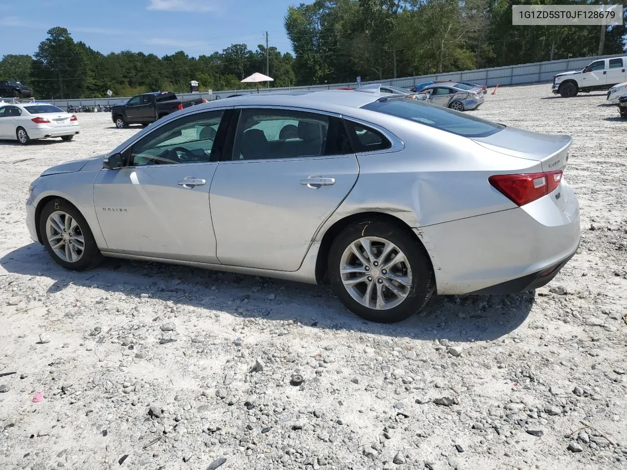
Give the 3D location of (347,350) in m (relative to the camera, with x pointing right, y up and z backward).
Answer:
(0.22, -0.78, -3.43)

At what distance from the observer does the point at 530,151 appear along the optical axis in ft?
11.2

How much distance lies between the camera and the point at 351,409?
2840 millimetres

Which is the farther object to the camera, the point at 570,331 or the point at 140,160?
the point at 140,160

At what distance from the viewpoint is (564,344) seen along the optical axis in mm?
3332

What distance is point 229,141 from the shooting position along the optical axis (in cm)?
416

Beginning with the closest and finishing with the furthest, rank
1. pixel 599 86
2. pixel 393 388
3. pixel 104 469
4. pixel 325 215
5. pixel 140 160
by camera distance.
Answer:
pixel 104 469, pixel 393 388, pixel 325 215, pixel 140 160, pixel 599 86

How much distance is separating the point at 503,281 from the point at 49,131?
18.9 m

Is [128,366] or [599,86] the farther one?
[599,86]

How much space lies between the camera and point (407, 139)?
3494mm

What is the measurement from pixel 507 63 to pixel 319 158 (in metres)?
69.5

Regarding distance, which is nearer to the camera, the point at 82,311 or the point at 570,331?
the point at 570,331

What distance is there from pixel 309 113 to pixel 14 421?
278 centimetres

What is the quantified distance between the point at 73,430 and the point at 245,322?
1.42m

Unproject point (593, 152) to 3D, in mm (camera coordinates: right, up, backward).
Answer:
(5556, 1628, -10141)

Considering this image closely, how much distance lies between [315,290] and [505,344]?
1651mm

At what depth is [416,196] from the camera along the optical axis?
11.0 ft

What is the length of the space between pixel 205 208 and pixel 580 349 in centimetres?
287

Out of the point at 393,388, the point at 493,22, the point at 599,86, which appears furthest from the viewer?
the point at 493,22

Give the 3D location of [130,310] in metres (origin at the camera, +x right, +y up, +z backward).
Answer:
(-1.52, -0.62, -4.24)

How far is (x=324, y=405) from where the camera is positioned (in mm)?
2891

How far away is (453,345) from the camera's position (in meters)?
3.42

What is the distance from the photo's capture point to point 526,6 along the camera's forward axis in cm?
5809
